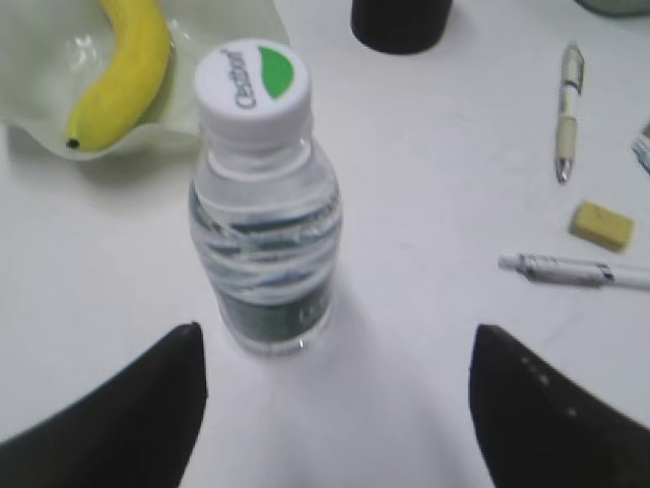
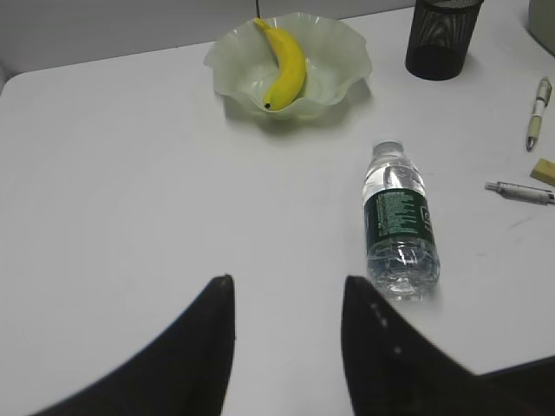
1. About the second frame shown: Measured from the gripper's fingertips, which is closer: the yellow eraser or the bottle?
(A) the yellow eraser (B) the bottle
(B) the bottle
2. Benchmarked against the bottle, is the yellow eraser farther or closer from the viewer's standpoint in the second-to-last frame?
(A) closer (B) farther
(B) farther
